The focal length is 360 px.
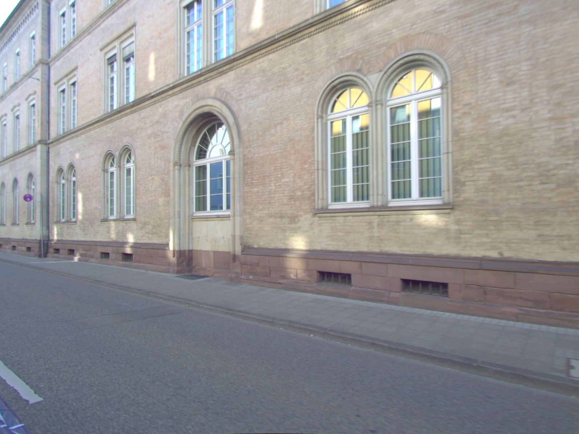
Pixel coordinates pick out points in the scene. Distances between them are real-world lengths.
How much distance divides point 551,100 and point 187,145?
9197mm

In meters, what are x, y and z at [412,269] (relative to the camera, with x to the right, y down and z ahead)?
(2.21, 0.91, 6.59)

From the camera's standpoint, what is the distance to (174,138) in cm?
1128

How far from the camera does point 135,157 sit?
1287 centimetres

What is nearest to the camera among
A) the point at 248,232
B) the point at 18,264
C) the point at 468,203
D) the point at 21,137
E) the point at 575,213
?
the point at 575,213

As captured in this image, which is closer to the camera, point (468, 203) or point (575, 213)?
point (575, 213)

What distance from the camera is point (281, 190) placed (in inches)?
339

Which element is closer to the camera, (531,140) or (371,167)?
(531,140)

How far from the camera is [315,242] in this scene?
801cm

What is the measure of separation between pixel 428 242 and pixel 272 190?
3.84 meters

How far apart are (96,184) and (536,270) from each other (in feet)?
50.4

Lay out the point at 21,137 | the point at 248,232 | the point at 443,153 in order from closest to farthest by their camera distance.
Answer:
the point at 443,153
the point at 248,232
the point at 21,137

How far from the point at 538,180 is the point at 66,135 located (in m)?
18.7

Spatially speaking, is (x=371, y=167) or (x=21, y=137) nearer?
(x=371, y=167)

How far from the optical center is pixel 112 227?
549 inches

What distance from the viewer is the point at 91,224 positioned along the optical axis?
602 inches

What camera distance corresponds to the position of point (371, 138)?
7.33 metres

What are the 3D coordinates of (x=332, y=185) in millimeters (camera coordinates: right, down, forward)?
(941, -679, 8026)

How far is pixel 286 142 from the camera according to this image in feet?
27.8

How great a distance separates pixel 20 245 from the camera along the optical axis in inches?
803

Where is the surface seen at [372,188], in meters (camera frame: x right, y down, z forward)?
(1.63, -0.54, 7.18)

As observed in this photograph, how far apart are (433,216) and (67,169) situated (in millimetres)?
17150

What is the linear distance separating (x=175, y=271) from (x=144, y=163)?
4.14 meters
